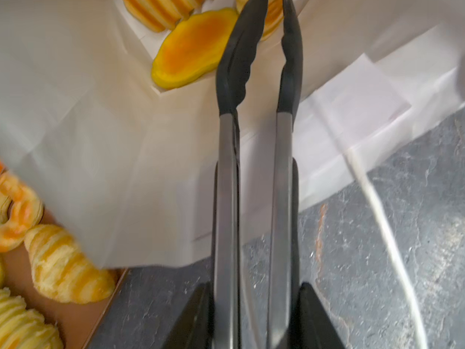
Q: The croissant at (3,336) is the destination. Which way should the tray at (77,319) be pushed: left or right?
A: left
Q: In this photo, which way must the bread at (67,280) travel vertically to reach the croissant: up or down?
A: down
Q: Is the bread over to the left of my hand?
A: Yes.
